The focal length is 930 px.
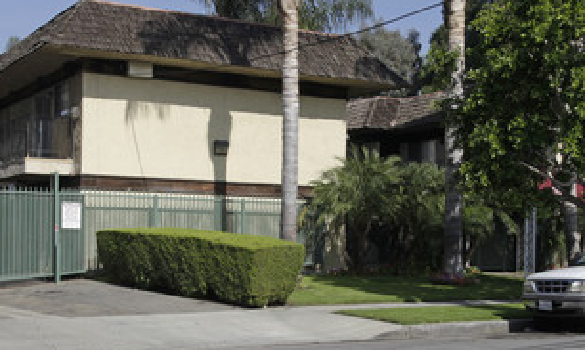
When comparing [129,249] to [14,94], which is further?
[14,94]

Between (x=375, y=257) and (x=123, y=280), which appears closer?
(x=123, y=280)

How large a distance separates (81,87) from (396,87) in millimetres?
9114

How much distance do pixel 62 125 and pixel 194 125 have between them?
11.8ft

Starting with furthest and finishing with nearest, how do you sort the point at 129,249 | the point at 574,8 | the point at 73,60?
the point at 73,60 > the point at 129,249 > the point at 574,8

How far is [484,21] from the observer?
60.7ft

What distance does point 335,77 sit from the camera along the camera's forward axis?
26805mm

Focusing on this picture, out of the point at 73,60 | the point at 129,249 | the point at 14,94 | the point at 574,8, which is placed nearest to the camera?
the point at 574,8

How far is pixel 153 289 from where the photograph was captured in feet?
65.9

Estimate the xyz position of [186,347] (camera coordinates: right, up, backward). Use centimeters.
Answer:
(-154, -249, -1340)

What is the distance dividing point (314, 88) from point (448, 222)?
7.03m

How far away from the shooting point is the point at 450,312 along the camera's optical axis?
17018mm

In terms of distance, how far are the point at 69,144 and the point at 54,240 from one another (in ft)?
13.2

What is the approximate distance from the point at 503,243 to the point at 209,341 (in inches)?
683

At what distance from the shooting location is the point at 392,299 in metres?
19.4

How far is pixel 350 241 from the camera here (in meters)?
26.8

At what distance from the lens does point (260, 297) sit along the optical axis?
17.0 metres

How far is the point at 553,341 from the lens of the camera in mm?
14442

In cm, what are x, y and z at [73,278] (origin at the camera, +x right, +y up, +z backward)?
(-538, -254, -2273)

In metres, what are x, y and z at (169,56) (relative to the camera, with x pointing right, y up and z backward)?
(-3.20, 3.07, -24.14)

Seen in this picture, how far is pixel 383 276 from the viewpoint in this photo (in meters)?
25.7

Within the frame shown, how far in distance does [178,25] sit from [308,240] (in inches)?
270

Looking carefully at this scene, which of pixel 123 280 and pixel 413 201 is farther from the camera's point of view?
pixel 413 201
